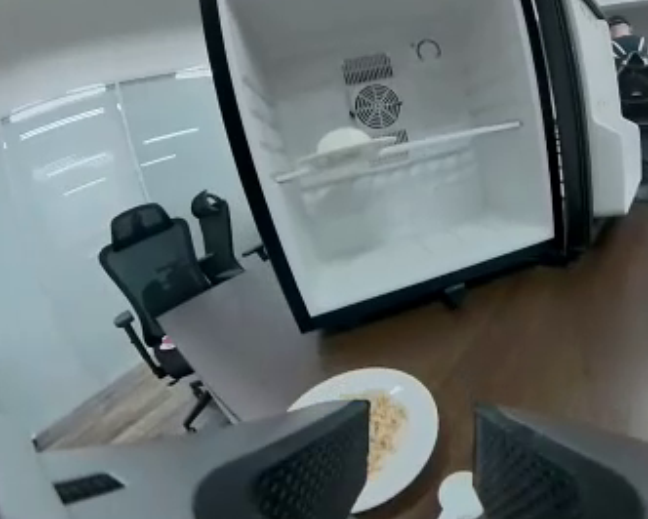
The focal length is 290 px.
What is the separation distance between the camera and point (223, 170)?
3131mm

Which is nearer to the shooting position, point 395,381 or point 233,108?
point 395,381

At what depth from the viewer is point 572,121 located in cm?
26.9

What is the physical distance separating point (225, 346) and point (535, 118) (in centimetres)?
60.7

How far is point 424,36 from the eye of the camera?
46.0 centimetres

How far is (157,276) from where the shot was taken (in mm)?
1693

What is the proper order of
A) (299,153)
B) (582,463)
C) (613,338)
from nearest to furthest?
(582,463), (613,338), (299,153)

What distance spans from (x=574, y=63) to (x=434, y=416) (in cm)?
44.5

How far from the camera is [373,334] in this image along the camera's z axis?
391 millimetres

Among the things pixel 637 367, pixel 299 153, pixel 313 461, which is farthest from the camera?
pixel 299 153

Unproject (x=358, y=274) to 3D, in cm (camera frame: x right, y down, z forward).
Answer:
(5.2, 2.3, 46.5)

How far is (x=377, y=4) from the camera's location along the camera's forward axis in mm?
374

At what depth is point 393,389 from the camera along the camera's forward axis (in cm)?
26.8

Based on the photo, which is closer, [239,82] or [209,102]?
[239,82]

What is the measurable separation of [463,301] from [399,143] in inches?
12.74

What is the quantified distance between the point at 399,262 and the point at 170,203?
9.533ft

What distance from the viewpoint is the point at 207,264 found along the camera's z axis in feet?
6.328

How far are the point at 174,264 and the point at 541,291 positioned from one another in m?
1.845

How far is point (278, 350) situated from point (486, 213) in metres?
0.454

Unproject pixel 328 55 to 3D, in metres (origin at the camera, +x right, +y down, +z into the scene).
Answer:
(-0.012, -0.367, 0.489)

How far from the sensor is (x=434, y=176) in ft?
1.763

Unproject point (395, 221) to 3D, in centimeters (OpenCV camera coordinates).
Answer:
(13.5, -7.5, 56.2)

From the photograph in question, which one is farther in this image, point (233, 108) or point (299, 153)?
point (299, 153)
